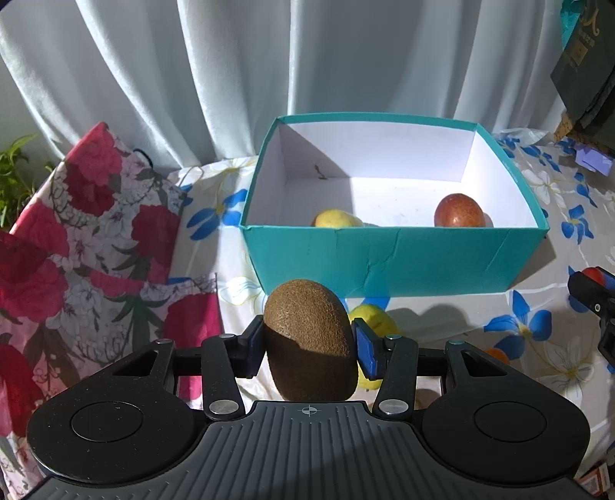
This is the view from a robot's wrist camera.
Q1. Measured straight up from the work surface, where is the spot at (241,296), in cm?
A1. Its height is 0 centimetres.

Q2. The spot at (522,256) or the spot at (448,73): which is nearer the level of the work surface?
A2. It's the spot at (522,256).

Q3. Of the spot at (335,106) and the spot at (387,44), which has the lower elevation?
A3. It's the spot at (335,106).

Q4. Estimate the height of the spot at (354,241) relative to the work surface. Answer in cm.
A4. It's 9 centimetres up.

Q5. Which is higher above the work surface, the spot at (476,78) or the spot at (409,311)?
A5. It's the spot at (476,78).

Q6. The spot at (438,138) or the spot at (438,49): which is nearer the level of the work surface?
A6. The spot at (438,138) is lower.

